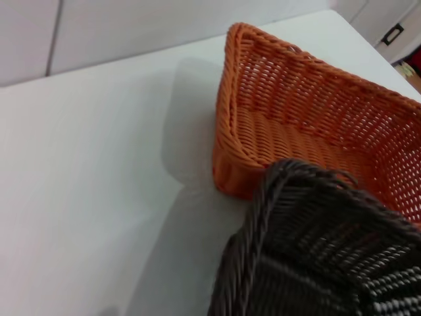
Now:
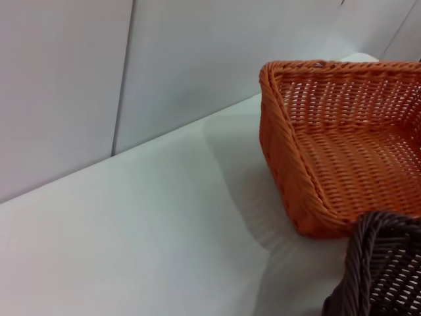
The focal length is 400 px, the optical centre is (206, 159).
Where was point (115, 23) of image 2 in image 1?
out of view
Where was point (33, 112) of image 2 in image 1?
out of view
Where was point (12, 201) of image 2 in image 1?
out of view
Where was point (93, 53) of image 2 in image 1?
out of view
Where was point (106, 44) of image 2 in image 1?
out of view
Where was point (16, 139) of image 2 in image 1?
out of view
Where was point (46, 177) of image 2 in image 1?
out of view
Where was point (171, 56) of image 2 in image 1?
out of view
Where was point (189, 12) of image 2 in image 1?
out of view
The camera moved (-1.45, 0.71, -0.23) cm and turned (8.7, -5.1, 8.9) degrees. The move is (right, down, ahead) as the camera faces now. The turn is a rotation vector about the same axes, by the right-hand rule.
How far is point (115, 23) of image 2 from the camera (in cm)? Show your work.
Same point in image 1: out of view, so can't triangulate
Depth by eye ≈ 36.8 cm
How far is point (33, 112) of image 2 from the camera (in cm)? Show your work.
Same point in image 1: out of view, so can't triangulate
Depth by eye ≈ 36.9 cm
